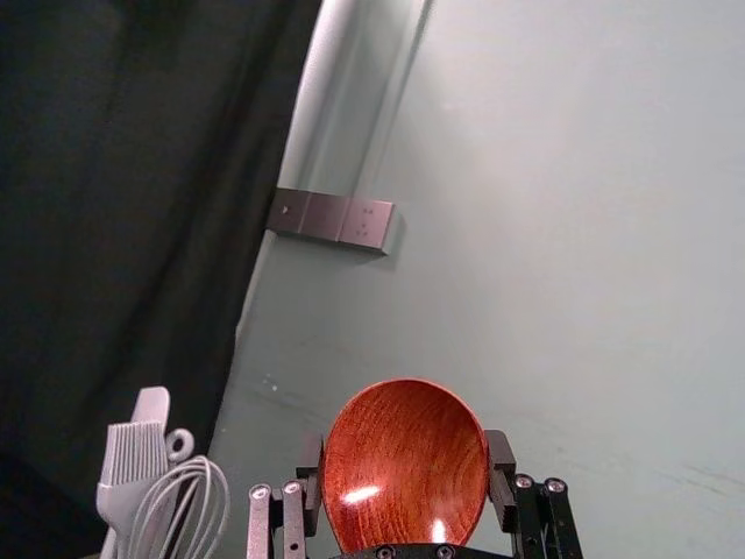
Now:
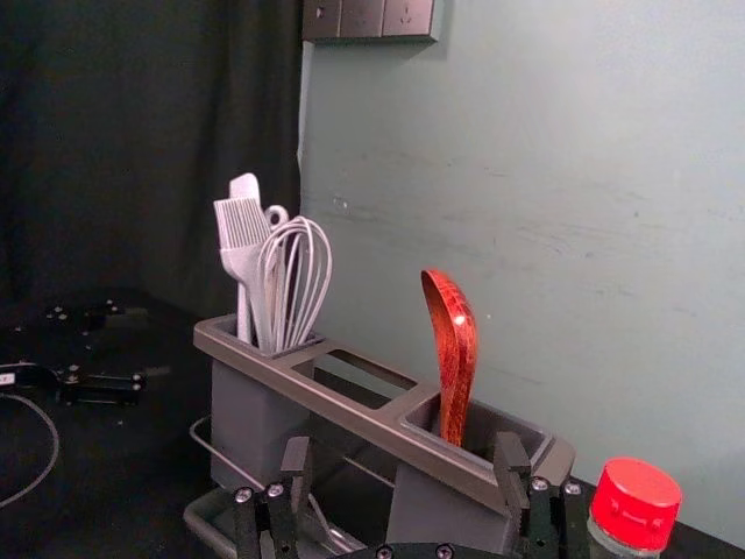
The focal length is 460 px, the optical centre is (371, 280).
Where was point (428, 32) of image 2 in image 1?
[381, 246]
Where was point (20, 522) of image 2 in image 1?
out of view
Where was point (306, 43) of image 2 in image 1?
[268, 232]
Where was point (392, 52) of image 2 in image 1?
[346, 256]
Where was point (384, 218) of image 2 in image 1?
[312, 409]
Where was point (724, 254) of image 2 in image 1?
[642, 507]
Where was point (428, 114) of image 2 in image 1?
[371, 317]
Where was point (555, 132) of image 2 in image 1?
[486, 356]
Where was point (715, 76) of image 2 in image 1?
[622, 335]
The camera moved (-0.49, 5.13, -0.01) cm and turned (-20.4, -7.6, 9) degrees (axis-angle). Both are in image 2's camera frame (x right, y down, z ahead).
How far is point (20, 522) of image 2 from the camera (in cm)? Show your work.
In image 1: out of view, so can't triangulate
Estimated depth ≈ 32.8 cm
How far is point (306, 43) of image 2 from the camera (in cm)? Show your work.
In image 1: (268, 232)
Lens distortion: small
Corrected for the turn = (268, 232) rotated by (20.4, 7.6, -9) degrees = (304, 70)
Disparity in y = 70 - 43 = 27 px
Pixels from centre = 70 - 280 = -210 px
Depth = (focal length * move down - pixels from centre * move ahead) / disparity = (460 * 5.13 - (-210) * (-0.01)) / 27 = (2359.8 - 2.1) / 27 = 2357.7 / 27 = 87.3 cm
